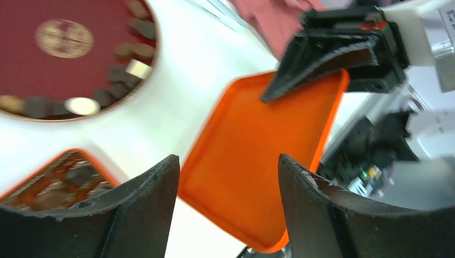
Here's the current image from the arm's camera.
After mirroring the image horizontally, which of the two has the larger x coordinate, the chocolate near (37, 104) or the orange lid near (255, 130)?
the chocolate
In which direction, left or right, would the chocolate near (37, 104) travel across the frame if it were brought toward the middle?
right
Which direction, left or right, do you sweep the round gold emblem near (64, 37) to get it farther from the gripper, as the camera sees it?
left
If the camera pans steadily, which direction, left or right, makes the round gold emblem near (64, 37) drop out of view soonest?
right
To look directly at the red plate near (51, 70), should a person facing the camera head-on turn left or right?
right
